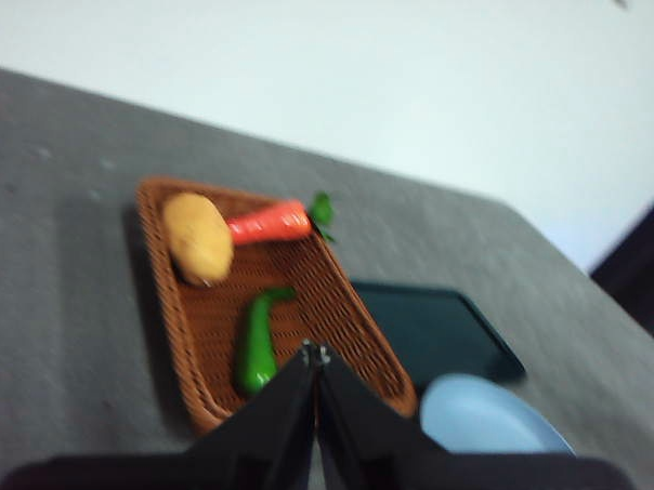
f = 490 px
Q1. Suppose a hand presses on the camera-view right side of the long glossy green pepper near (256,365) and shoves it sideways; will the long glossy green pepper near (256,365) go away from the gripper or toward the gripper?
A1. away from the gripper

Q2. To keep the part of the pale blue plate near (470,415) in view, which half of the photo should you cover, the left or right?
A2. left

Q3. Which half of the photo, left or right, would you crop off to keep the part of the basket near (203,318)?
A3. right

